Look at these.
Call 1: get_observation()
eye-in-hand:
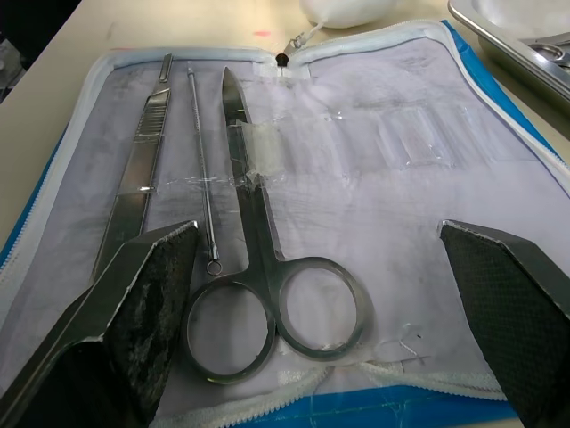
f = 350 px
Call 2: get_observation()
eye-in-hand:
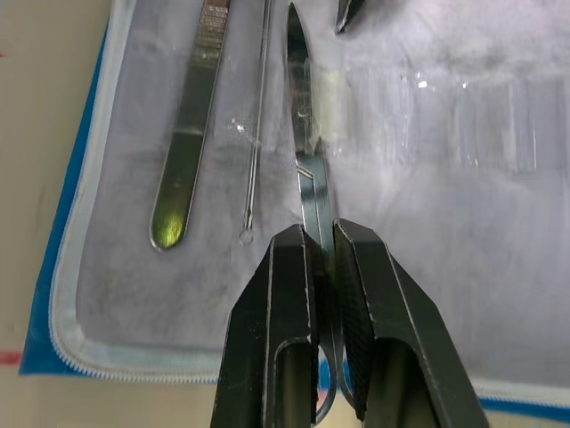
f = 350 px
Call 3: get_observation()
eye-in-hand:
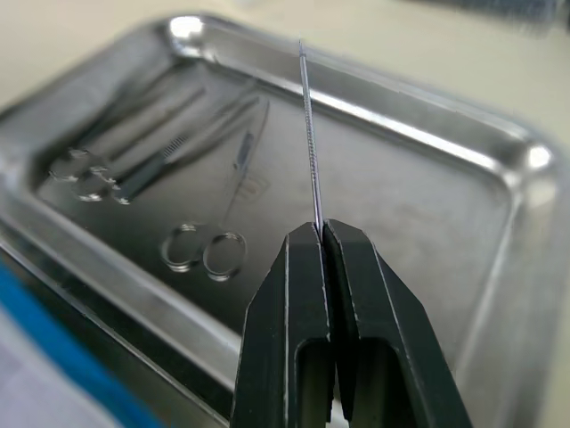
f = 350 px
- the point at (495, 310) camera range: 16.0 cm.
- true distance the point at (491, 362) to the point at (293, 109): 18.7 cm.
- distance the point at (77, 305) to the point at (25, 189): 8.9 cm.
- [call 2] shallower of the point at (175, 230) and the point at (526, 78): The point at (175, 230).
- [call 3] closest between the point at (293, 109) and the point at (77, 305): The point at (77, 305).
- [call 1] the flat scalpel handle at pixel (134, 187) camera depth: 11.2 cm.
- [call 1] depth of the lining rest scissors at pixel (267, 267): 9.7 cm.
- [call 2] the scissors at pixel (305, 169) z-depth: 11.4 cm.
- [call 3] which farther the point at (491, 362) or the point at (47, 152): The point at (47, 152).
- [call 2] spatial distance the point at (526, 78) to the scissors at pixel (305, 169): 9.8 cm.
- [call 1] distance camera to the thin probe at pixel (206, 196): 11.2 cm.
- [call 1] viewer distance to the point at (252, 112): 13.9 cm.
